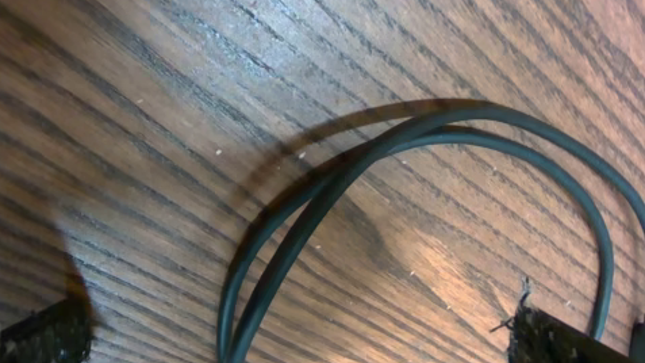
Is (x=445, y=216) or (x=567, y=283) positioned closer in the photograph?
(x=445, y=216)

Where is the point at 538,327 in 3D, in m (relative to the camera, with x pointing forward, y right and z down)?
(0.088, 0.042, 0.028)

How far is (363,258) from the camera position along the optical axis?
121 millimetres

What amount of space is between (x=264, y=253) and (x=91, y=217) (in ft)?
0.131

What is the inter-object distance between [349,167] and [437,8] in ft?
0.137

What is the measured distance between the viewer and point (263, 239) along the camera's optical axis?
10.5 cm

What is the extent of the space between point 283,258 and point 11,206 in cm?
5.8

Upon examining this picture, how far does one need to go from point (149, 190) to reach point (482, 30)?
0.087 meters

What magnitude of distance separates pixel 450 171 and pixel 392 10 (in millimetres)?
48

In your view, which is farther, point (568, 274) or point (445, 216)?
point (568, 274)

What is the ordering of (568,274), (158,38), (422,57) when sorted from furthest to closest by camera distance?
1. (568,274)
2. (422,57)
3. (158,38)

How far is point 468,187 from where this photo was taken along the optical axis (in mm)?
128

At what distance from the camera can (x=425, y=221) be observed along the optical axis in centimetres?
12.6

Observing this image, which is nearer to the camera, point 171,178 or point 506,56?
point 171,178

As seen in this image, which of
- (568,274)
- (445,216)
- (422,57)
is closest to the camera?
(422,57)

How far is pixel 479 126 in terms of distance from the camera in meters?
0.121

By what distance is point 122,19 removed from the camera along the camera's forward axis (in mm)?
76

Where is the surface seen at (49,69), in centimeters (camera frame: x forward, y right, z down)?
(7.4, -4.8, -2.0)

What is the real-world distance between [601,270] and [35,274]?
18.9cm

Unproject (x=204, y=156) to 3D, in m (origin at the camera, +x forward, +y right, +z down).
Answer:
(0.092, -0.025, -0.005)

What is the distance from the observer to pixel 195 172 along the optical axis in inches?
3.64

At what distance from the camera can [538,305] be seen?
0.547 ft

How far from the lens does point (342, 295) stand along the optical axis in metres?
0.124
